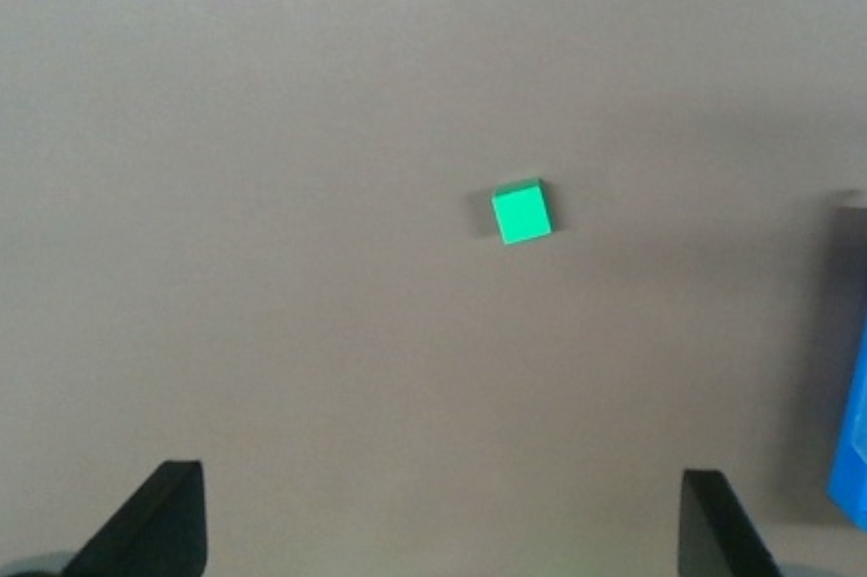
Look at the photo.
Question: What left-right shift would put the TCP in line with the green cube? Use mm. Positive means left.
Answer: -31

Question: How far in the gripper's pointing direction does the green cube lie beyond the fingertips? Use mm.
Answer: 423

Question: In the camera's picture, would you move the gripper up or down to point at the green cube?
Answer: up

